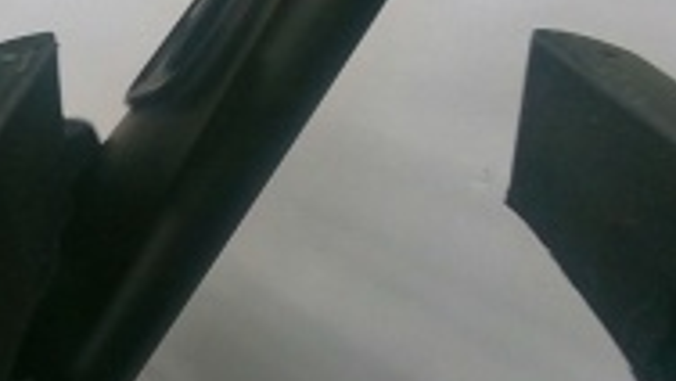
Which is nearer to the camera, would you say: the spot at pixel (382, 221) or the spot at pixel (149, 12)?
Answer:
spot at pixel (382, 221)
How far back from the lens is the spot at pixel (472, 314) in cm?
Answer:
21.8
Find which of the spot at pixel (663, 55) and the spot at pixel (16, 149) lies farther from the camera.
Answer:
spot at pixel (663, 55)
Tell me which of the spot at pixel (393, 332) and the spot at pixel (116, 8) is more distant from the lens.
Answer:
spot at pixel (116, 8)
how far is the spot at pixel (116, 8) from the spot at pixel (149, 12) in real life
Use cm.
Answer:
2.2
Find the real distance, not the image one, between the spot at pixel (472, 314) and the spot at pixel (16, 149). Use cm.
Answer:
15.8
